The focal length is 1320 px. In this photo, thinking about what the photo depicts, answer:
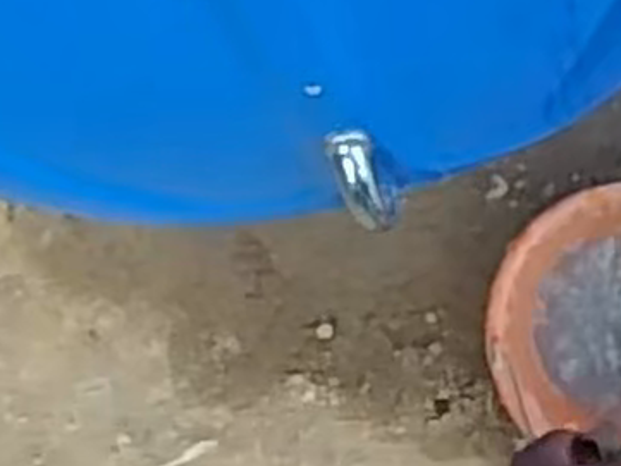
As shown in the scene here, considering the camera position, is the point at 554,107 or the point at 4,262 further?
the point at 4,262

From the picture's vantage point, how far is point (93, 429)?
1286 millimetres

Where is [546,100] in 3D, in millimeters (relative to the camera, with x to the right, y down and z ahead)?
(148, -83, 819)

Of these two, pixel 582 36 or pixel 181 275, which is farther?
pixel 181 275

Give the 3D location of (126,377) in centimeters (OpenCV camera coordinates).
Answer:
(-17.7, 13.9, 127.6)

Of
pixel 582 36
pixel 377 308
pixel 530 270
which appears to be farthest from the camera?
pixel 377 308

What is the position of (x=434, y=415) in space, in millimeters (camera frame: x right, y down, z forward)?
(116, 171, 1224)

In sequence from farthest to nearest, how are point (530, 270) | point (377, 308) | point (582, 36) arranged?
1. point (377, 308)
2. point (530, 270)
3. point (582, 36)

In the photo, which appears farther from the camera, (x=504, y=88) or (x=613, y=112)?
(x=613, y=112)

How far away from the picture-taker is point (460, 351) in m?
1.218

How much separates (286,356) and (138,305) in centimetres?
15.1

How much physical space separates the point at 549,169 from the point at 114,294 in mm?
429

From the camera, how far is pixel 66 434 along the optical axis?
1.291 meters

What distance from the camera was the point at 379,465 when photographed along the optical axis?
123.6 centimetres

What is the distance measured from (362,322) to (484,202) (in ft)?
0.531

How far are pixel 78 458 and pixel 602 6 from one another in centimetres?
76.4

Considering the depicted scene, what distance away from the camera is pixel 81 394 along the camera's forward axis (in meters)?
1.285

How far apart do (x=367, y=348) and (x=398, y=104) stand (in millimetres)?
470

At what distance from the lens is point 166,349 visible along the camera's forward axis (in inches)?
49.93

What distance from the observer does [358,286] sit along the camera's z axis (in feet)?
4.034

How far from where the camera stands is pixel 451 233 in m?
1.201

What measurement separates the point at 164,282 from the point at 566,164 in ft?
1.301

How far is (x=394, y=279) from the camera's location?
1221 millimetres
